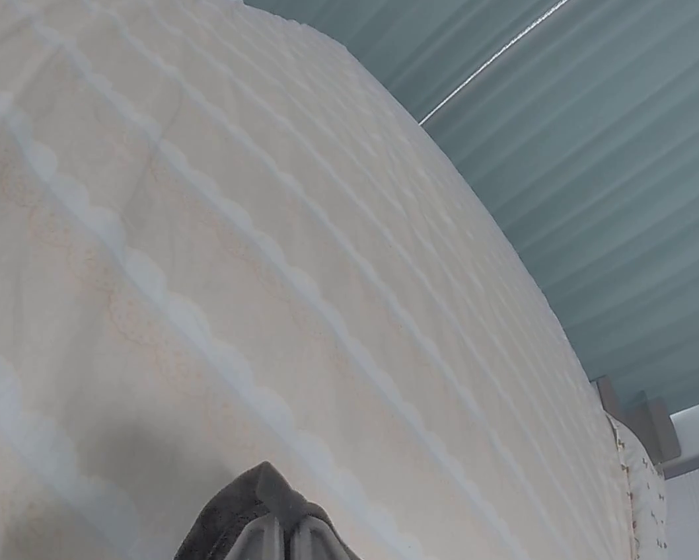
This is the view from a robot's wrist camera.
Prompt: Who's closer to the camera, the spot at pixel (117,77) or the spot at pixel (58,199)?
Response: Closer: the spot at pixel (58,199)

Prompt: The spot at pixel (550,363) closer than 36cm to the lens?
Response: no

Prompt: The spot at pixel (265,121) further away than the spot at pixel (333,315)?
Response: yes

Prompt: What's the distance between the spot at pixel (117,77) and the spot at pixel (265,121), in centimeters? Round it.
Response: approx 13cm

Prompt: How far do you reckon the spot at pixel (58,199) is from the spot at pixel (550,363), in centimeters? Round it.
Response: About 76cm apart.

